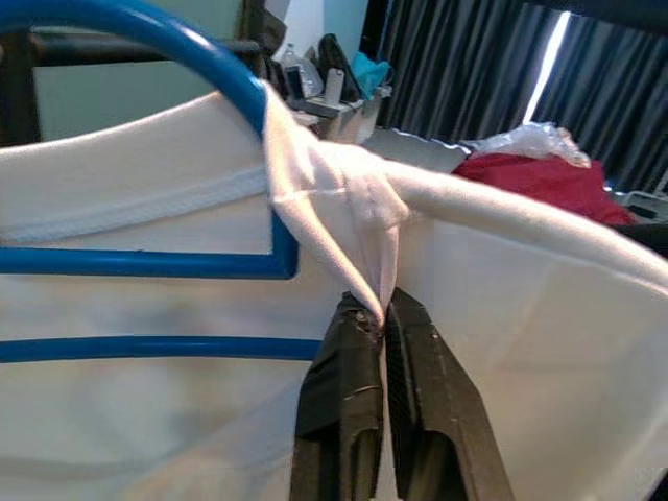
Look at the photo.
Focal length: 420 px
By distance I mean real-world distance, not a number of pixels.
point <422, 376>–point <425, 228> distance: 4 cm
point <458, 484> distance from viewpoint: 6 cm
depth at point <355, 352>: 8 cm
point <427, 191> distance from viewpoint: 9 cm
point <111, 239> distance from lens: 12 cm
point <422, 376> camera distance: 7 cm
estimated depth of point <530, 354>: 11 cm
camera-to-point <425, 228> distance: 10 cm
